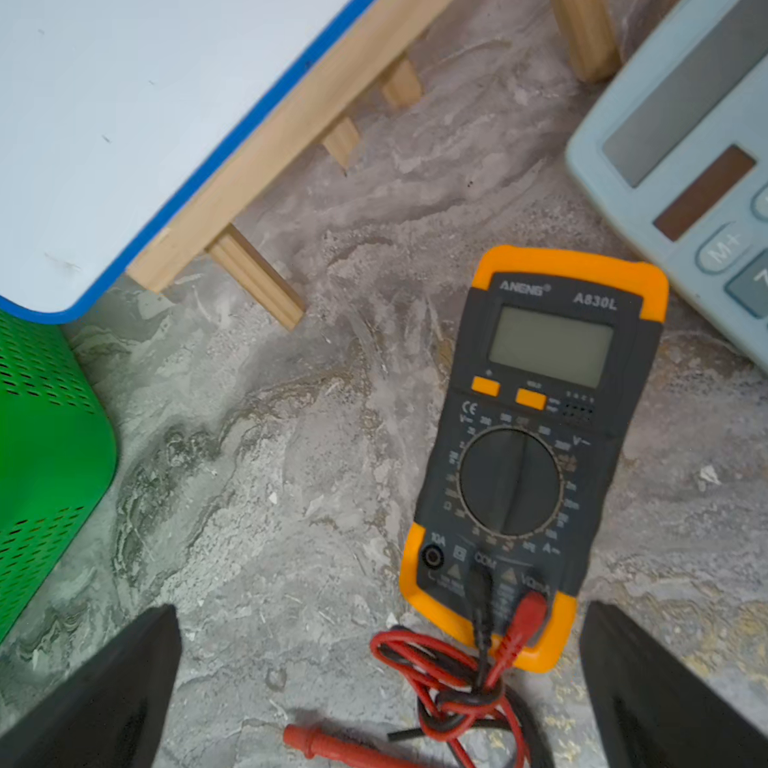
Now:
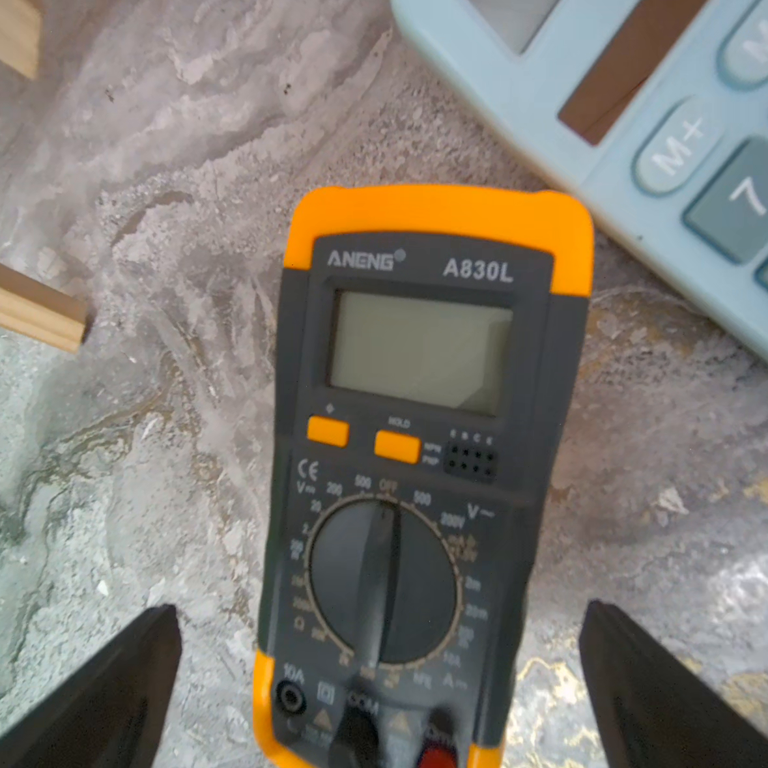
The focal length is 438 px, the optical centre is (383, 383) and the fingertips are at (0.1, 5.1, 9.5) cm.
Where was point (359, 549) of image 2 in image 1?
[497, 459]
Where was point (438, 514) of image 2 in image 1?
[553, 441]
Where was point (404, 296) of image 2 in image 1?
[544, 312]
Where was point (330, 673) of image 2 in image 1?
[465, 539]
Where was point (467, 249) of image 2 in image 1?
[589, 288]
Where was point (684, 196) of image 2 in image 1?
[726, 275]
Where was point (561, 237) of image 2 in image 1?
[649, 288]
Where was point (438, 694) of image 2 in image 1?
[538, 557]
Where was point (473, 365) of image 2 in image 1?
[584, 357]
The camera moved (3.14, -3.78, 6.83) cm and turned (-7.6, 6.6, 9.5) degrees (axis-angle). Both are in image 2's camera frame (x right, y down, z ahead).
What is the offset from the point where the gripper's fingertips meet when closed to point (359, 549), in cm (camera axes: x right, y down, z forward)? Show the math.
In image 1: (497, 459)
Lens distortion: small
With the camera's turn undone = (497, 459) rotated by (7.6, -6.6, -9.5) degrees = (449, 384)
Shift in y = 384 − 549 = -165 px
Pixels from centre = 384 − 383 = 1 px
Depth = (focal length × move down − pixels from centre × move ahead) ÷ shift = (438 × (-3.78) − 1 × 6.83) ÷ (-165) = (-1655.64 − 6.83) ÷ (-165) = -1662.47 ÷ (-165) = 10.1 cm
Right of the camera ≈ -0.6 cm
Down from the camera ≈ 3.6 cm
From the fingertips = (right, down, depth) − fingertips = (-0.6, 3.6, 10.1) − (0.1, 5.1, 9.5) = (-0.7, -1.5, 0.6) cm
Between the fingers? maybe
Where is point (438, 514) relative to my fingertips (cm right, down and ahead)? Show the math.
In image 1: (553, 441)
Lens distortion: small
With the camera's turn undone = (553, 441) rotated by (7.6, -6.6, -9.5) degrees = (499, 358)
Shift in y = 358 − 514 = -156 px
Pixels from centre = 358 − 383 = -25 px
Depth = (focal length × move down − pixels from centre × move ahead) ÷ shift = (438 × (-3.78) − (-25) × 6.83) ÷ (-156) = (-1655.64 − (-170.75)) ÷ (-156) = -1484.89 ÷ (-156) = 9.5 cm
Right of the camera ≈ 1.2 cm
Down from the camera ≈ 2.7 cm
From the fingertips = (right, down, depth) − fingertips = (1.2, 2.7, 9.5) − (0.1, 5.1, 9.5) = (1.1, -2.4, 0.0) cm
Between the fingers? no
